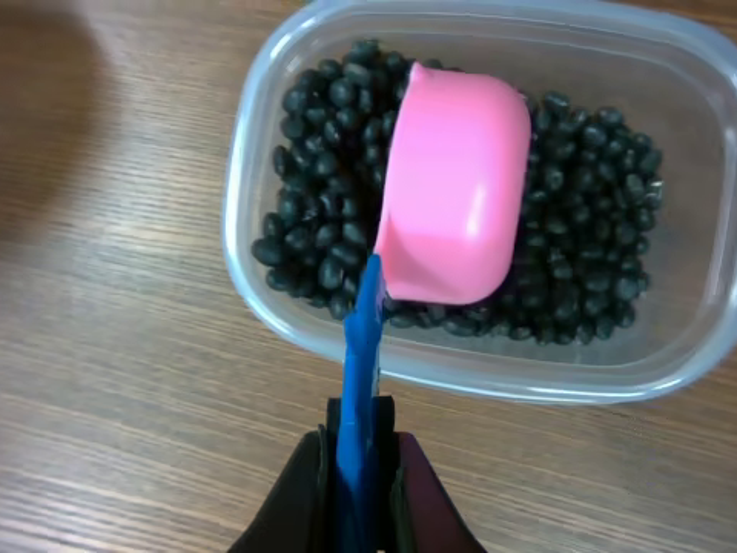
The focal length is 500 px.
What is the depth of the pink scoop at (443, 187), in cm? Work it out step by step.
Real size ≈ 3.7 cm
Edges: (385, 178), (519, 199)
Apparent size = √((519 − 385)² + (199 − 178)²) = 136 px
Distance from the camera = focal length × real size / apparent size = 500 × 3.7 / 136 = 13.6 cm
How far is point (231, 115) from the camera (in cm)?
23.5
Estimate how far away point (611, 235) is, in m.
0.188
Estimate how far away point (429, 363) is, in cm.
15.7
